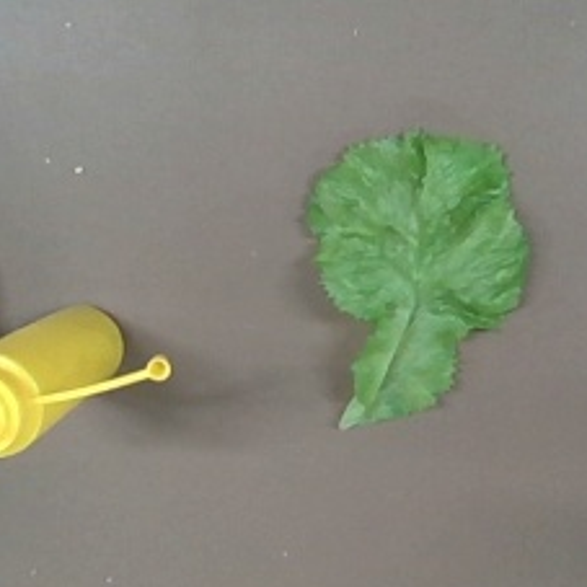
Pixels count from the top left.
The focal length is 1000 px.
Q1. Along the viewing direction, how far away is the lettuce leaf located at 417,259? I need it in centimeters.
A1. 53.9 centimeters

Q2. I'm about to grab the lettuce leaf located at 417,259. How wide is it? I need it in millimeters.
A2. 110 millimeters

